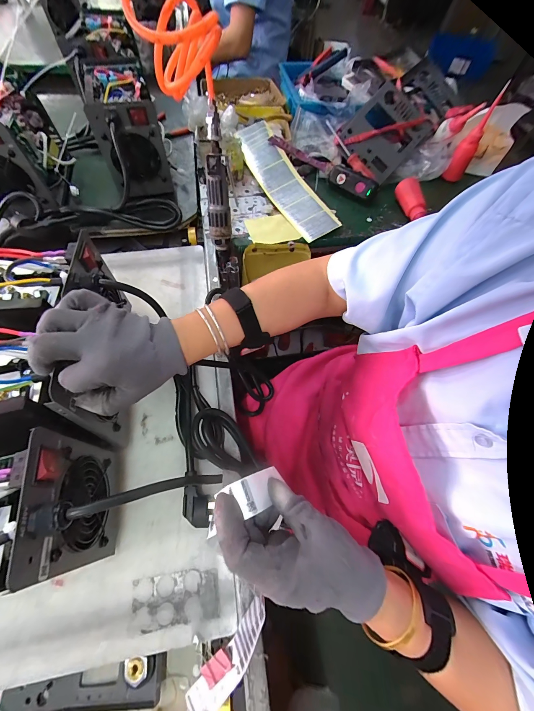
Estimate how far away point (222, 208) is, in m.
0.485
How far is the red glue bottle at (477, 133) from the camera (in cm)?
66.0
